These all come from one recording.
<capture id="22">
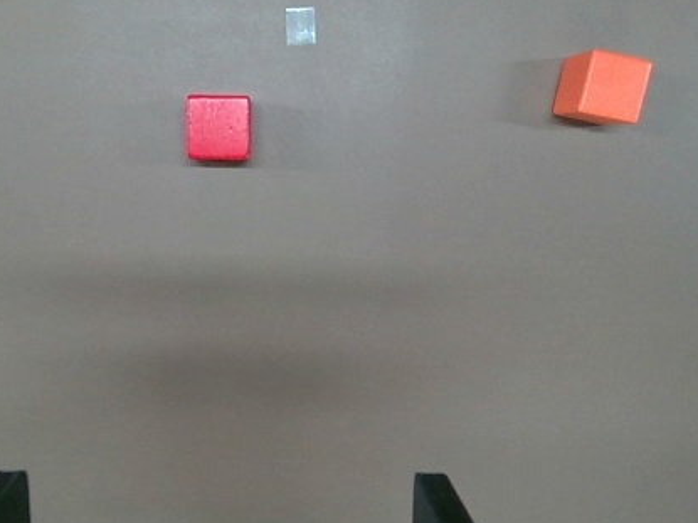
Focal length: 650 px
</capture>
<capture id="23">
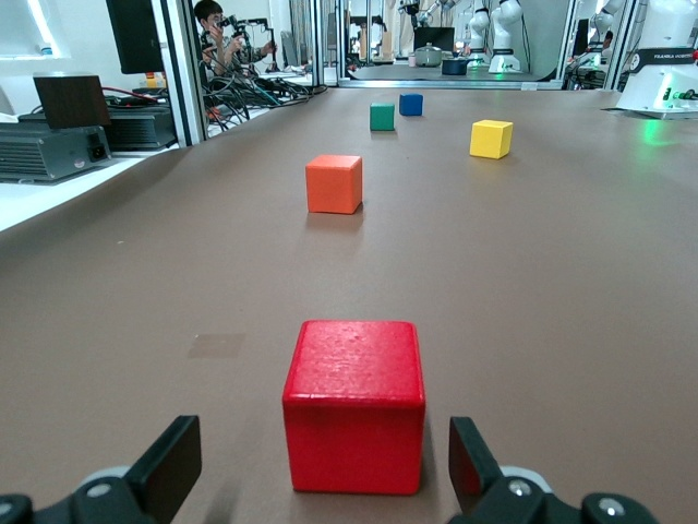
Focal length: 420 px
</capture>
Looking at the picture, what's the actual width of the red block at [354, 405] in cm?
4.8 cm.
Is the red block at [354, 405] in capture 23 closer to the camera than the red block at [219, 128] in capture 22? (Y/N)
Y.
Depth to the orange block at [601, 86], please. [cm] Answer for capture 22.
49.6 cm.
